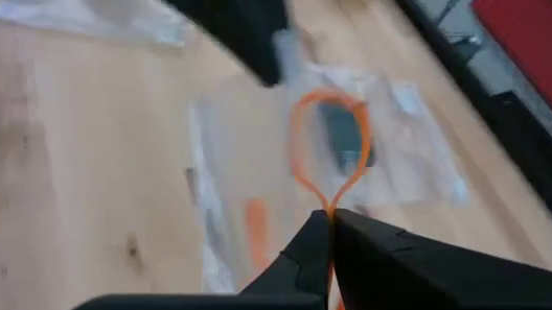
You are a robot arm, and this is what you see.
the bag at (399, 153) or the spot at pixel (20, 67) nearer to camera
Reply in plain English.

Should be the spot at pixel (20, 67).

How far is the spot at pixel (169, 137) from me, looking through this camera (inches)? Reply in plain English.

11.6 inches, roughly.

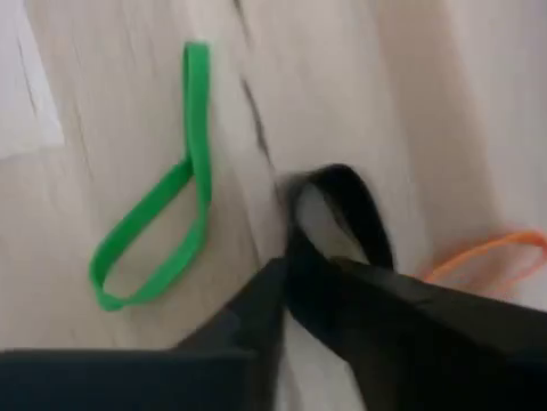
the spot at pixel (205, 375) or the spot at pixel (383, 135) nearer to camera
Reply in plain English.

Should be the spot at pixel (205, 375).

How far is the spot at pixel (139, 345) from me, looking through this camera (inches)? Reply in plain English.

4.3 inches, roughly.

